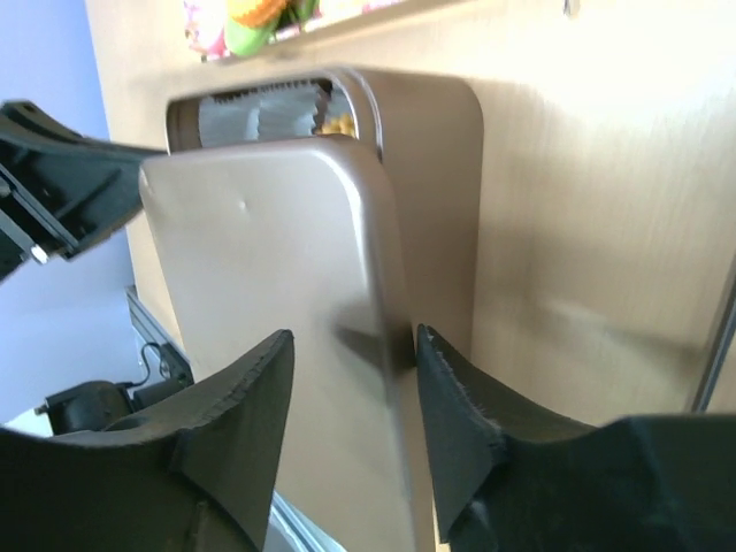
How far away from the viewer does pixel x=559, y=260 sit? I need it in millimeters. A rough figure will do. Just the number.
154
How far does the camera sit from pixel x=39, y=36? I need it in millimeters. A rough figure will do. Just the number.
583
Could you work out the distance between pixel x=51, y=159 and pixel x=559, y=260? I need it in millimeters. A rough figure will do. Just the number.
295
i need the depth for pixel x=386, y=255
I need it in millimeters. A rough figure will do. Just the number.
132
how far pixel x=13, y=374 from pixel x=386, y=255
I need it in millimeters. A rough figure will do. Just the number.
806
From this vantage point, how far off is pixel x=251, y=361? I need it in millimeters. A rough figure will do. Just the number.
111
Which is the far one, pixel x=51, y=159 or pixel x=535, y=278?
pixel x=51, y=159
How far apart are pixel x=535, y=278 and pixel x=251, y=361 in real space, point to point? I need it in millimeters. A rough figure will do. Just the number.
105
